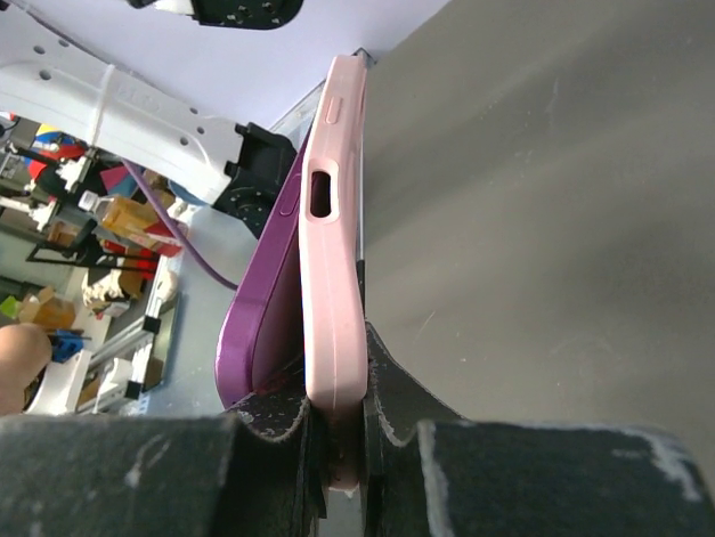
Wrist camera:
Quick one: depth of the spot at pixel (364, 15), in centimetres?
I'd estimate 60.8 centimetres.

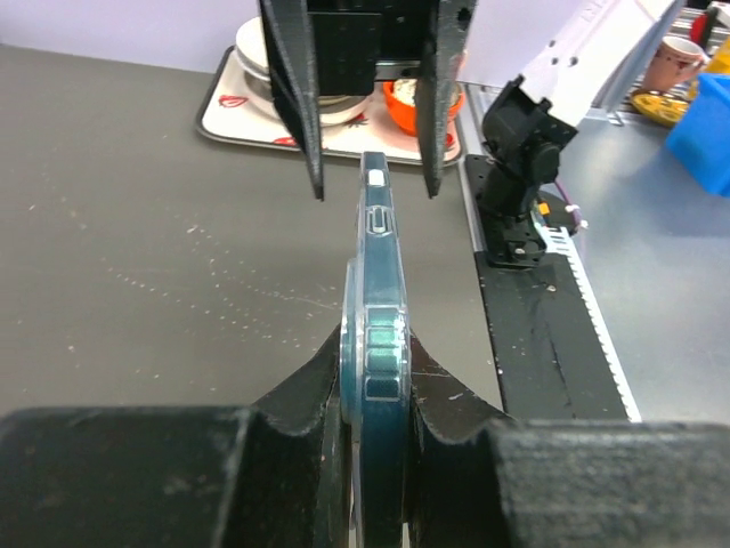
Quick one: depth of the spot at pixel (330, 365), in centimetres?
I'd estimate 10.2 centimetres.

